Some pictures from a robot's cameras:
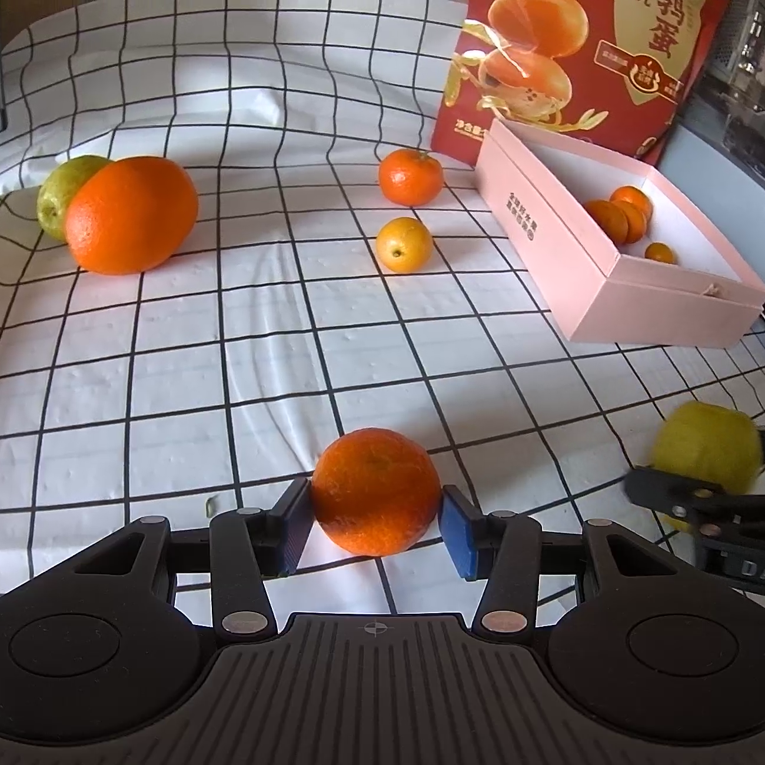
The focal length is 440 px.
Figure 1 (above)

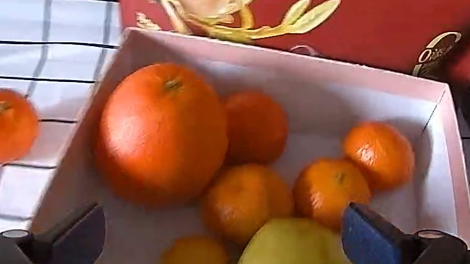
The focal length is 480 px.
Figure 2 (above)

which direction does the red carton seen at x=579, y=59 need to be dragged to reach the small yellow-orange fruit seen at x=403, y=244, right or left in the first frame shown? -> left
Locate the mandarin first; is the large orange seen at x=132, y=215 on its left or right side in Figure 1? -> left
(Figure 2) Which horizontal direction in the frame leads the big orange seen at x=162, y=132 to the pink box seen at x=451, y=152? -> right
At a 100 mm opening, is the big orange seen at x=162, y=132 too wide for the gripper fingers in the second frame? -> no
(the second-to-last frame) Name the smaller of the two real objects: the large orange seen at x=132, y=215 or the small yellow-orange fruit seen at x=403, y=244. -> the small yellow-orange fruit
